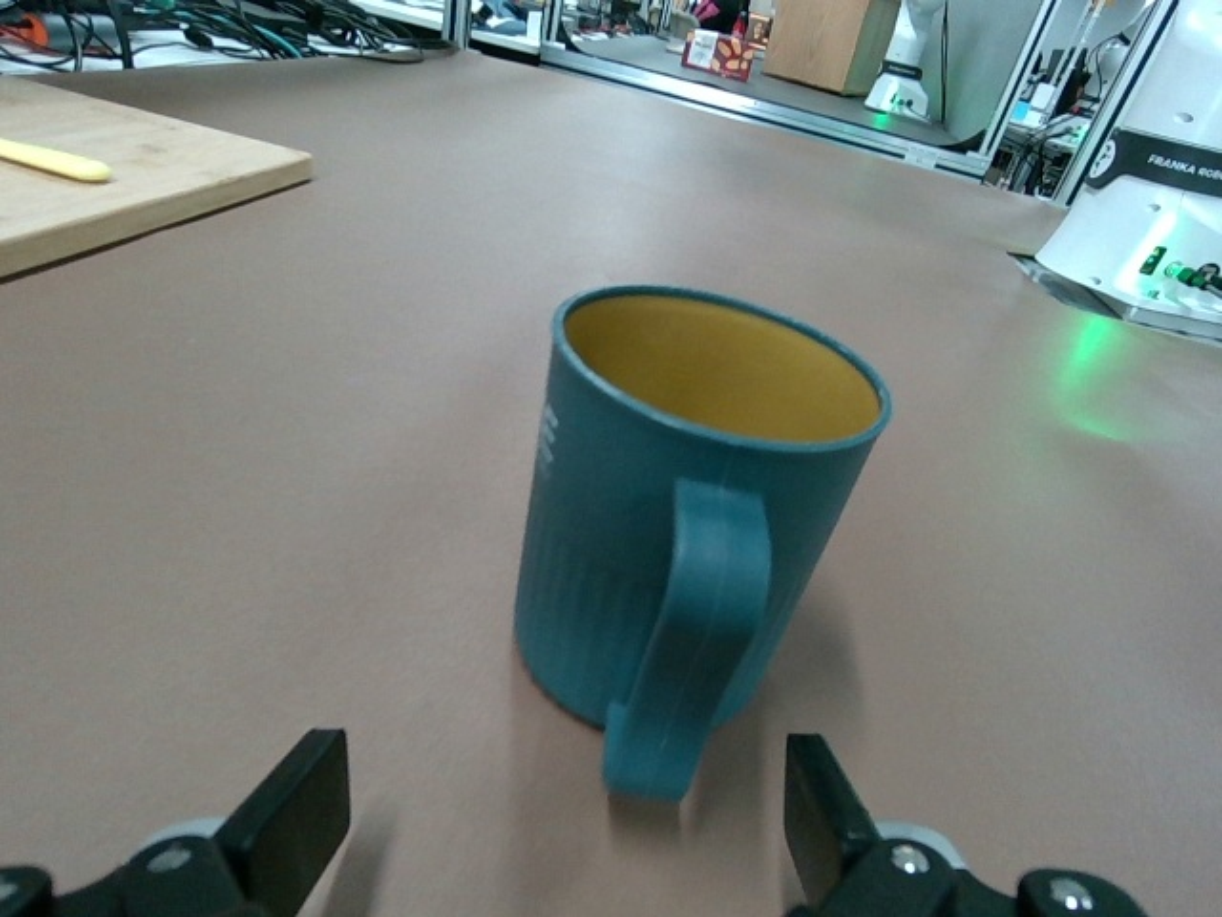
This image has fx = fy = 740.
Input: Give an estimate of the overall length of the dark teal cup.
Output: 11.7cm
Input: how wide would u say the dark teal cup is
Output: 6.8cm
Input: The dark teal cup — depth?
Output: 13.1cm
